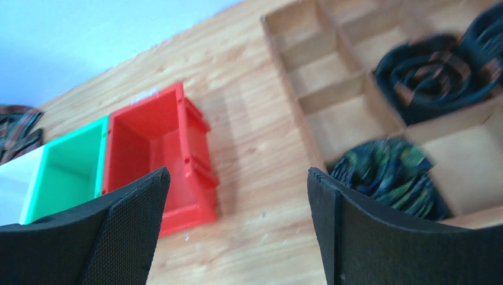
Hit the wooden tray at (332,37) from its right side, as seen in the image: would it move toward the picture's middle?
yes

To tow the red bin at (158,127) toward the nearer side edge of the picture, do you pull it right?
no

